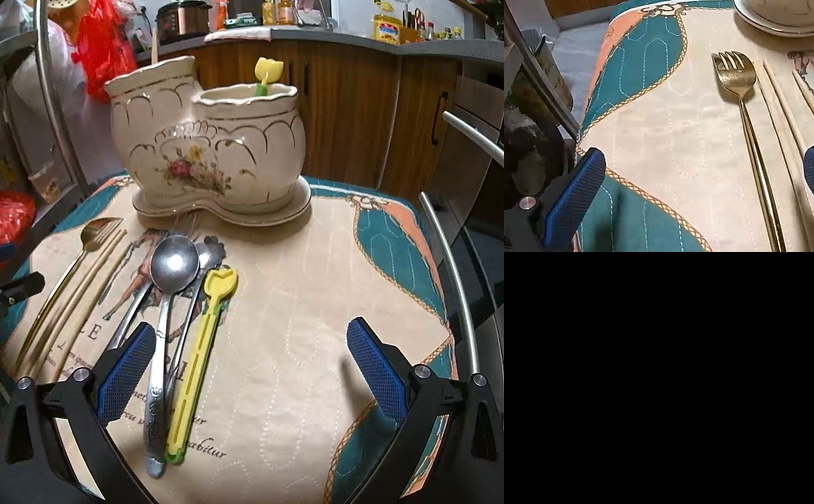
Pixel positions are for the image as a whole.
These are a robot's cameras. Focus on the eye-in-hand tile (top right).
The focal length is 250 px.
what depth is the quilted mat at (x=665, y=120) at 17.3 cm
Measure the quilted mat at (x=665, y=120) to the gold fork at (x=745, y=124), straight line. 5.5 cm
Estimate, in the real 3D scene, the distance from point (x=686, y=171) to point (x=632, y=67). 10.0 cm
So how far is point (x=795, y=57) from point (x=807, y=212)? 13.2 cm
